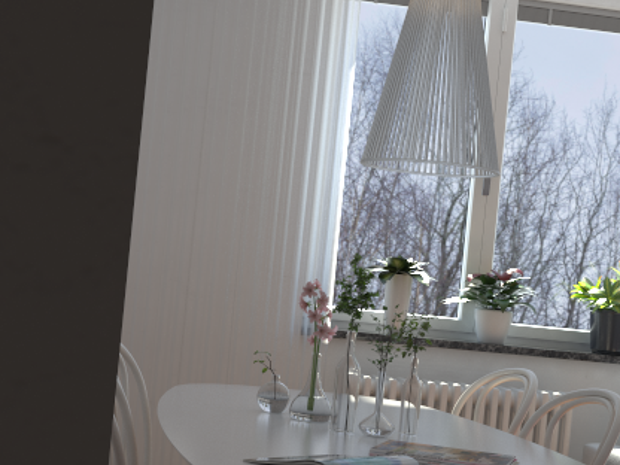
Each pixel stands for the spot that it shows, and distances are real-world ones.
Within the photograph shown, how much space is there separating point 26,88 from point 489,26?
17.3 feet

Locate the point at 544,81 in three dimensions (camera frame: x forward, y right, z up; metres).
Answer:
(5.54, 0.98, 0.63)

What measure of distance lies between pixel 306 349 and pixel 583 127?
155 centimetres

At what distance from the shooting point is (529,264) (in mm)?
5513

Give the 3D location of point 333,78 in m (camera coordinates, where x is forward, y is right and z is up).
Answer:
(5.05, 0.09, 0.59)

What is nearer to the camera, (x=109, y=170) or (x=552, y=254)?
(x=109, y=170)

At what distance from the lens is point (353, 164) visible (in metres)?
5.41

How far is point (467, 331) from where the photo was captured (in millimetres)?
5427

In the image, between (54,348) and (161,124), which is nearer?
(54,348)

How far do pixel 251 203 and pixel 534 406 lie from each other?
1.32 meters

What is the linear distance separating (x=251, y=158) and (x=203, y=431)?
233 centimetres

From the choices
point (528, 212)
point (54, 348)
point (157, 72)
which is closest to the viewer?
point (54, 348)

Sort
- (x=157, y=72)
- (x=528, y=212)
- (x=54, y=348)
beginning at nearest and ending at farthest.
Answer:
(x=54, y=348), (x=157, y=72), (x=528, y=212)

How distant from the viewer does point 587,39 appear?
5.57m

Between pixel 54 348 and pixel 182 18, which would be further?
pixel 182 18

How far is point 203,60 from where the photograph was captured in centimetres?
498

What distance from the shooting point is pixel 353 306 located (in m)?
3.04

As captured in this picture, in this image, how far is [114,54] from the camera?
330 mm

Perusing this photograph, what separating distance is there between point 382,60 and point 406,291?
975 mm

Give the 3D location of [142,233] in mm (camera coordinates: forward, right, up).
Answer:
(4937, -628, -3)

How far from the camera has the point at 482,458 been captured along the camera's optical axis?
8.68ft

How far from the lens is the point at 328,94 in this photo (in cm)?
507

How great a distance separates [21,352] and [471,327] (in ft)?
17.0
